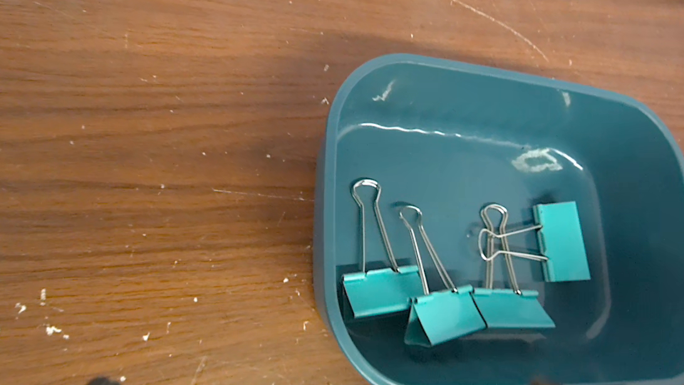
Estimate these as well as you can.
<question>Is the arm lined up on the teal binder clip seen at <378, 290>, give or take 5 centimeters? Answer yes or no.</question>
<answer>No</answer>
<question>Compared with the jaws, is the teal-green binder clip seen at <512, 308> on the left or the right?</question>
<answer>right</answer>
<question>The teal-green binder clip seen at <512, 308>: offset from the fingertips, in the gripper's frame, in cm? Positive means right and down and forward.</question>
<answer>(12.6, 12.5, 13.6)</answer>
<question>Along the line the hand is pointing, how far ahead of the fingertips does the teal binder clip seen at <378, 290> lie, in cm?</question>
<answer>12.6</answer>
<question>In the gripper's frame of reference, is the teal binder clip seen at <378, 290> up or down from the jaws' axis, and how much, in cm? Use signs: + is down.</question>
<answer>10.0</answer>
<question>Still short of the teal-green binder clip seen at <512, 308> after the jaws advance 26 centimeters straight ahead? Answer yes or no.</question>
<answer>No</answer>
